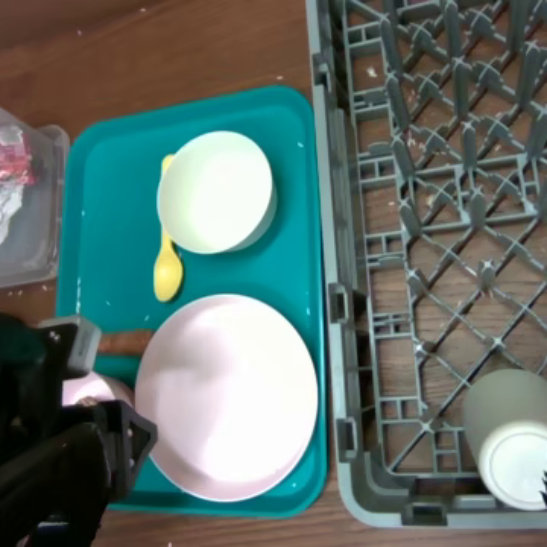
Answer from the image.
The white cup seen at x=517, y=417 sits 9.7 inches from the gripper's fingertips.
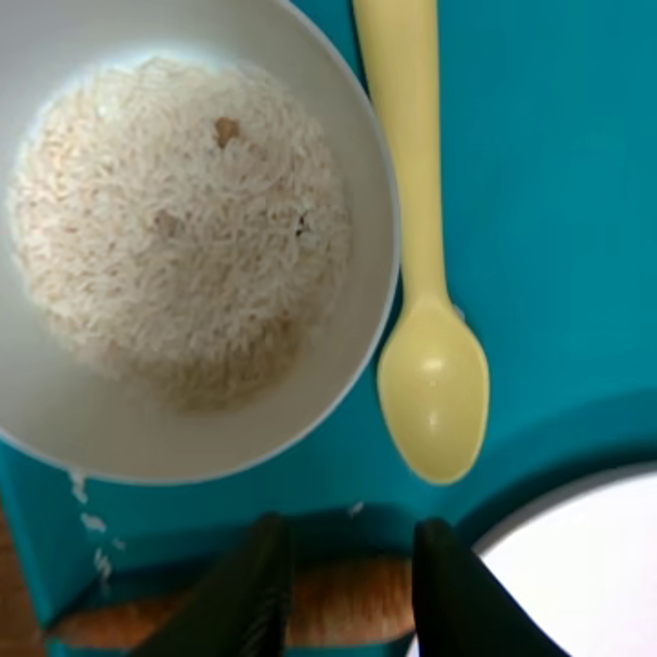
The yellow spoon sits 3.4 inches from the gripper's fingertips.
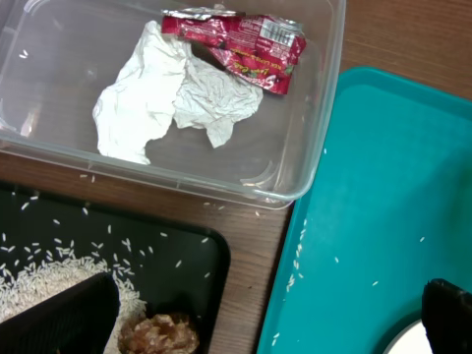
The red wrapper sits 10.9 inches from the gripper's fingertips.
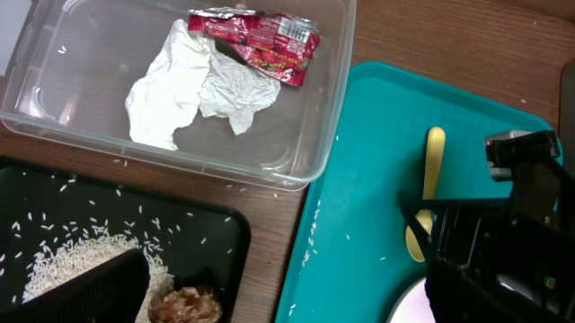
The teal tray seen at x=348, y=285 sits 10.1 inches from the gripper's fingertips.
